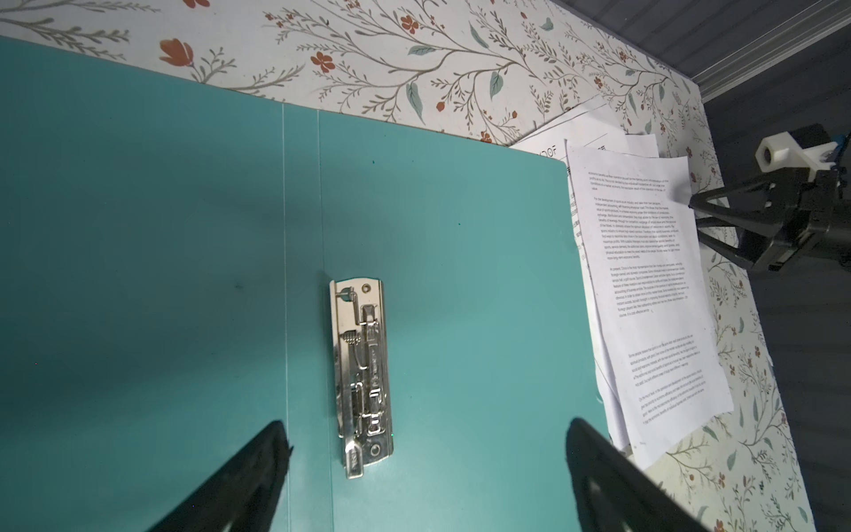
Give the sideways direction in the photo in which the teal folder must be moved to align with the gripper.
right
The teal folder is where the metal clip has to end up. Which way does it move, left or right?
left
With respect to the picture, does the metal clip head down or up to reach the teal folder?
up
